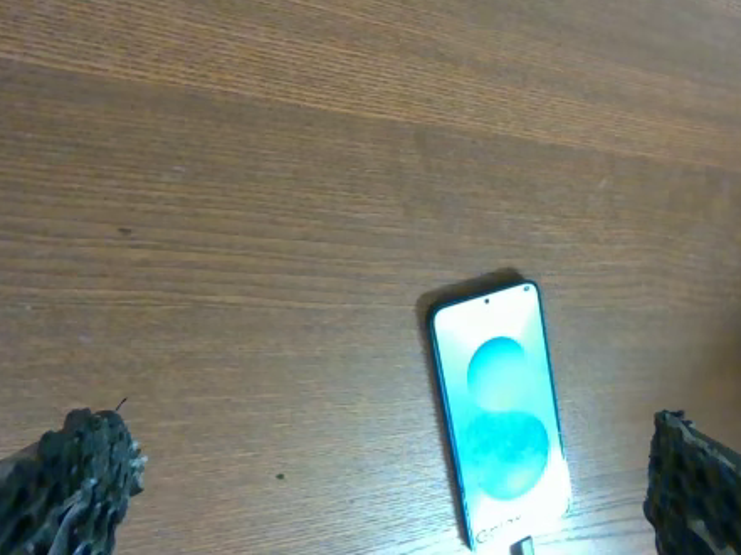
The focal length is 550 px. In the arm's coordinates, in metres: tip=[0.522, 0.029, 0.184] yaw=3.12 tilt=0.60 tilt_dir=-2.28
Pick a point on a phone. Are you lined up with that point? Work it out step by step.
Phone: at (488, 327)
Going straight down, the gripper lands at: (244, 320)
Gap right in the image ≈ 0.136 m
Gap up in the image ≈ -0.008 m
Image right, in the arm's axes = (cos(yaw), sin(yaw)) = (cos(3.12), sin(3.12)) = (-1.000, 0.022)
Image up, in the arm's axes = (-sin(yaw), cos(yaw)) = (-0.022, -1.000)
Move = gap right × image right + gap up × image up = 0.136 × (-1.000, 0.022) + (-0.008) × (-0.022, -1.000) = (-0.136, 0.011) m
Target = tip + move = (0.522, 0.029) + (-0.136, 0.011) = (0.386, 0.040) m
Length of the move = √((-0.136)² + 0.011²) = 0.136 m
Lined up (within 0.02 m)? 0.136 ≥ 0.02, so no
